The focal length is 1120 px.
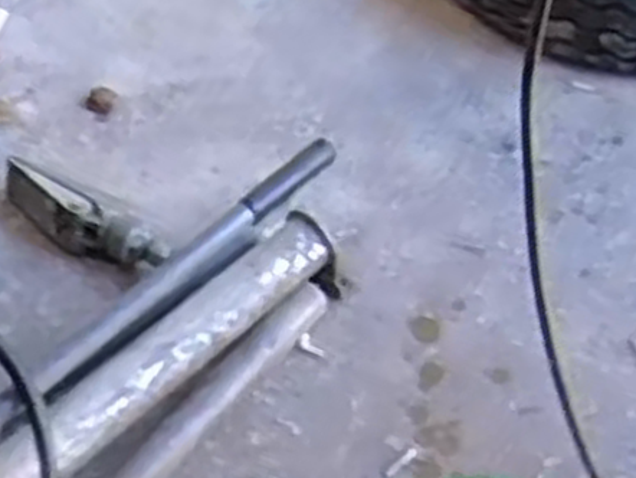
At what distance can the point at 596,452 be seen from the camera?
1.045 meters

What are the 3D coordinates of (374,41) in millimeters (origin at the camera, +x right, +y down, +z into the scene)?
(73, -254, 1428)

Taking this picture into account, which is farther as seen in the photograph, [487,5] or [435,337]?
[487,5]

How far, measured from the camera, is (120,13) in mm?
1475

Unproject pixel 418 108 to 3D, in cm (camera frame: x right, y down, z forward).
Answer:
(12.0, -15.6, 133.6)

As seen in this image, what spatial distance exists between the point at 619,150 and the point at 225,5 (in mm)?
561

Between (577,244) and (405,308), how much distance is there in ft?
0.690

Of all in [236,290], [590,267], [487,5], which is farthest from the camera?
[487,5]

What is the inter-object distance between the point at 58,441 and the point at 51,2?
70.7 cm

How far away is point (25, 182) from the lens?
3.880 ft

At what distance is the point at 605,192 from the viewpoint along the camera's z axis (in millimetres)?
1261

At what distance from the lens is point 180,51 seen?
1413mm

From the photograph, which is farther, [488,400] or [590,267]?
[590,267]

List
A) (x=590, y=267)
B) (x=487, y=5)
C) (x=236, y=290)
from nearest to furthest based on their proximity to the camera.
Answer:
(x=236, y=290), (x=590, y=267), (x=487, y=5)

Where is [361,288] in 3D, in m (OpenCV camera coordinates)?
(0.045, 0.050, 1.154)

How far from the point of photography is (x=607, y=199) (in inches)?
49.37

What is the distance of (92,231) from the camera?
1147mm

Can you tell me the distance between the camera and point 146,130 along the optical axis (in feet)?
4.298

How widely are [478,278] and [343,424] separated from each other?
0.229m

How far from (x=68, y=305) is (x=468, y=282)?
40.5cm

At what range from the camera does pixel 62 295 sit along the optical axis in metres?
1.135

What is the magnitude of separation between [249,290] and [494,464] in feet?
0.895

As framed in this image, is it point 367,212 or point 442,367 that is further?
point 367,212
